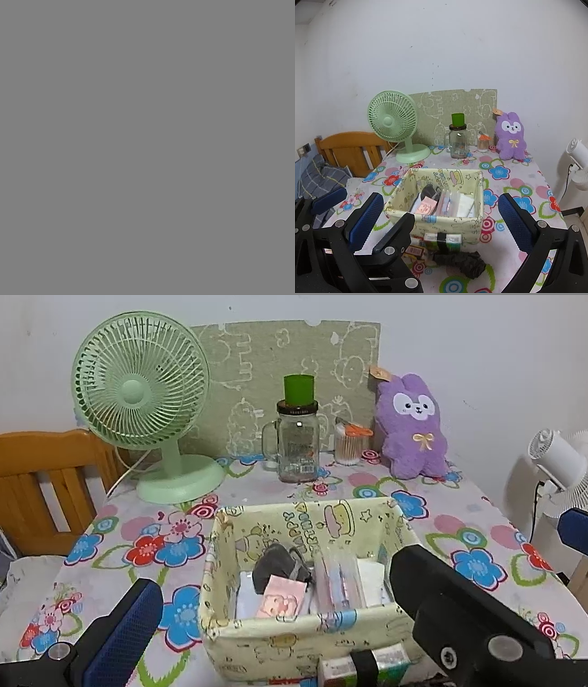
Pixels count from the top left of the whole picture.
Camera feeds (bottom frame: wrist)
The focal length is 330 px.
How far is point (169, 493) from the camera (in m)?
0.548
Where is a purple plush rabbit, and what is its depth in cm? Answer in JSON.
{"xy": [414, 430], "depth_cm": 59.0}
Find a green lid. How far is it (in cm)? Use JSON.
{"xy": [299, 390], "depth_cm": 53.3}
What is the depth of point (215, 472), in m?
0.606
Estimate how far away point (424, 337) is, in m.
0.626
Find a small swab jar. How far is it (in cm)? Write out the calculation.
Location: (350, 446)
Endpoints: (334, 440), (367, 450)
Span in pixels = sqrt((367 - 334)^2 + (450 - 440)^2) = 34 px
True span ≈ 6.9 cm
Depth = focal length * true span / span in pixels = 330 * 6.9 / 34 = 67.0 cm
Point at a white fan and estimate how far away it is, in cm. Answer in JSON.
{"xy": [577, 467], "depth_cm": 59.5}
